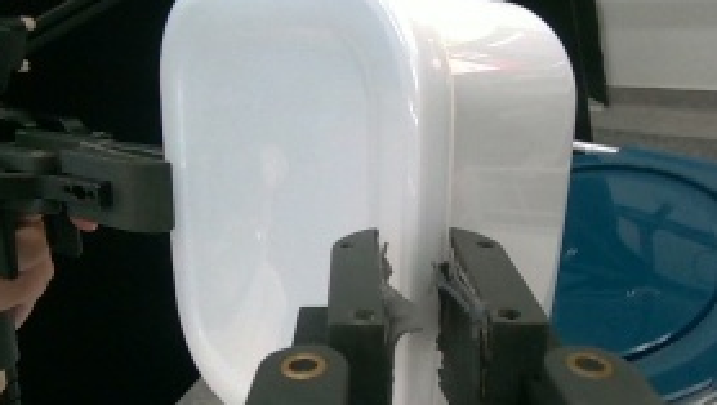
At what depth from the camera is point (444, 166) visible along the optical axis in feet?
0.322

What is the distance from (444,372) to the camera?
93 mm

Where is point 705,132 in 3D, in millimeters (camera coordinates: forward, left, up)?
(1653, -1025, 204)

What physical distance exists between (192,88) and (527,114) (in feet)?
0.342

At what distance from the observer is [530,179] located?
5.82 inches

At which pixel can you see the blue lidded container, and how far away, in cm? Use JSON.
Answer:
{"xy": [671, 285], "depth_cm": 20.6}

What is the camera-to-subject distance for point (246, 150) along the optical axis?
16.6 cm

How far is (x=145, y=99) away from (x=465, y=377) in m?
1.106

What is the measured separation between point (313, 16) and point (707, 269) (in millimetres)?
173

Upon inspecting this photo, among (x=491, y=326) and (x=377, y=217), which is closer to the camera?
(x=491, y=326)

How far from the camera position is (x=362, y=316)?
76 mm

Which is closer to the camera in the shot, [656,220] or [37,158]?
[37,158]

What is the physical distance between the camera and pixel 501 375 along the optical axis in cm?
7.3

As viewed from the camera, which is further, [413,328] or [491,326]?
[413,328]

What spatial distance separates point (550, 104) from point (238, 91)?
0.285ft

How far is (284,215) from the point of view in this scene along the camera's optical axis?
156 millimetres

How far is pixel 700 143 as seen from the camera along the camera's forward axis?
1620mm

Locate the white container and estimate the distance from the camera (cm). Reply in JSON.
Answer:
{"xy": [336, 179], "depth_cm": 12.9}

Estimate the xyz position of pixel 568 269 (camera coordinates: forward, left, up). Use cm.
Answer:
(23.5, -8.9, -2.9)
